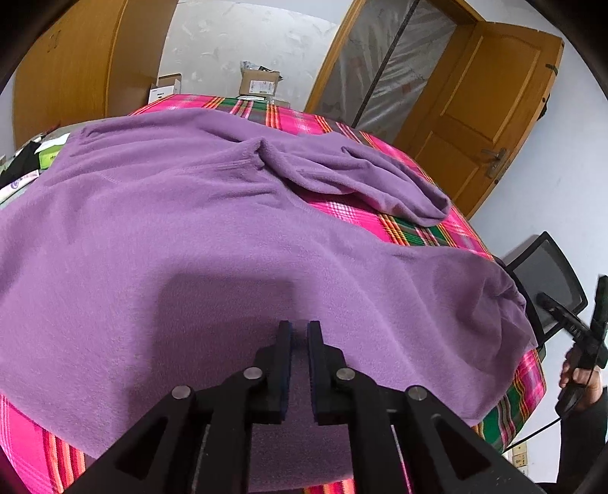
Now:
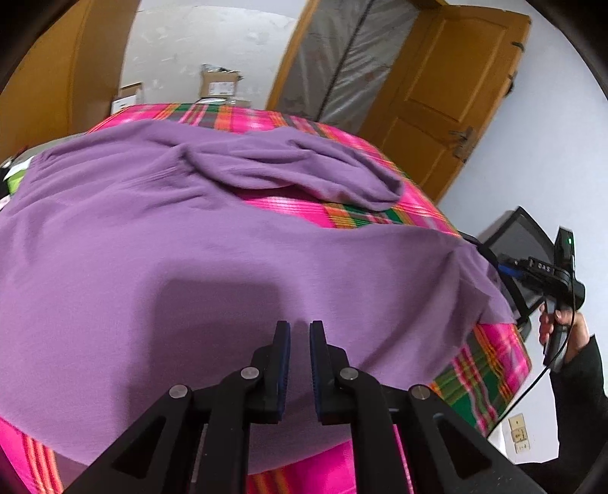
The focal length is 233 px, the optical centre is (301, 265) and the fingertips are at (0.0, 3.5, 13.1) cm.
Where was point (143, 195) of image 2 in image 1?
[208, 184]
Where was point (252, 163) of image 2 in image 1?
[319, 166]
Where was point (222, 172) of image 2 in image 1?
[294, 172]
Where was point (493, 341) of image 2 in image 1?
[517, 362]
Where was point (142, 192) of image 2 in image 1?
[207, 180]
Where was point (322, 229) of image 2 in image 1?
[380, 241]
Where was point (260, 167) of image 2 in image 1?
[327, 171]
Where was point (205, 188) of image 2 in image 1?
[275, 186]
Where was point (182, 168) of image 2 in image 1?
[256, 162]
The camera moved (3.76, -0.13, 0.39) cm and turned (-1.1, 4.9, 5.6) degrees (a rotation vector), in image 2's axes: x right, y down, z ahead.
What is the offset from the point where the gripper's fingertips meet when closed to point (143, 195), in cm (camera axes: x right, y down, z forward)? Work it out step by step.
Match in image 1: (208, 184)
Lens distortion: too large to triangulate
Depth ≈ 15.0 cm
Right of the camera ≈ -12.7 cm
Down from the camera ≈ -5.6 cm
Offset = (right, down, depth) - fingertips = (-12.7, -5.6, 15.0) - (0.0, 3.5, 13.1) = (-12.7, -9.1, 1.9) cm
Between the fingers? no
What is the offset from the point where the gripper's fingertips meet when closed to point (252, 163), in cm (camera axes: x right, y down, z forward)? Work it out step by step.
Match in image 1: (319, 166)
Lens distortion: too large to triangulate
Depth ≈ 20.1 cm
Right of the camera ≈ -4.7 cm
Down from the camera ≈ -9.6 cm
Offset = (right, down, depth) - fingertips = (-4.7, -9.6, 20.1) - (0.0, 3.5, 13.1) = (-4.7, -13.1, 7.0) cm
Between the fingers? no
